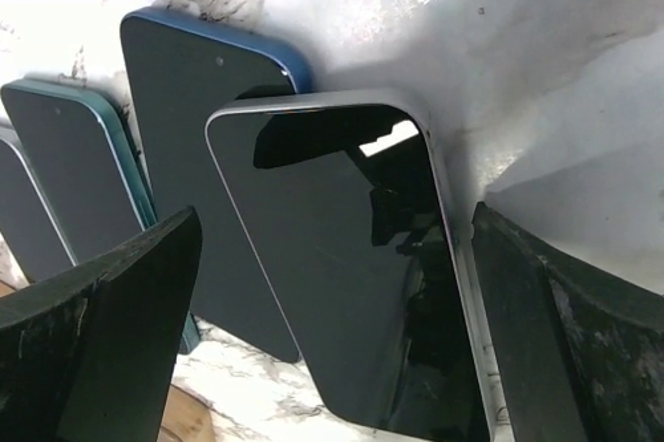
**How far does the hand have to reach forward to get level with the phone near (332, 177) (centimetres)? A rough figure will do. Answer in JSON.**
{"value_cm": 1}

